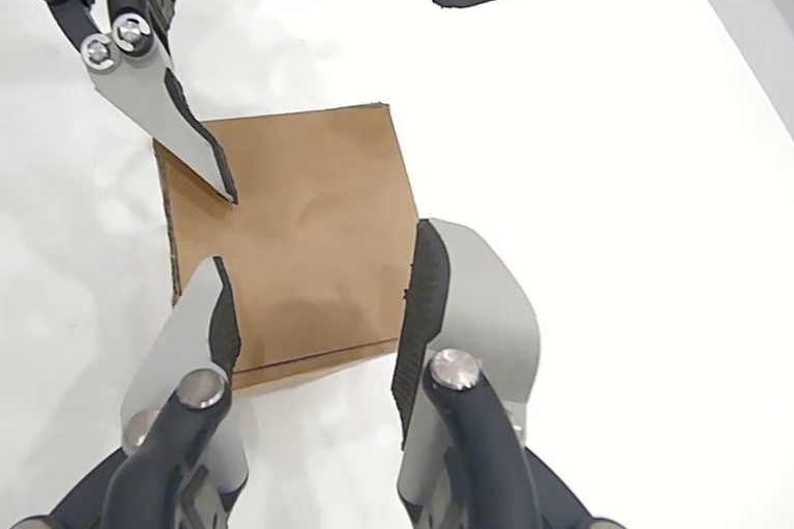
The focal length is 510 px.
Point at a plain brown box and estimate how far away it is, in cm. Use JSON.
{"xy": [317, 238], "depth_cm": 16.6}
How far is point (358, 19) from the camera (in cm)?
30.0
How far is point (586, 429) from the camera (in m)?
0.249
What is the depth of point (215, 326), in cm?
10.3
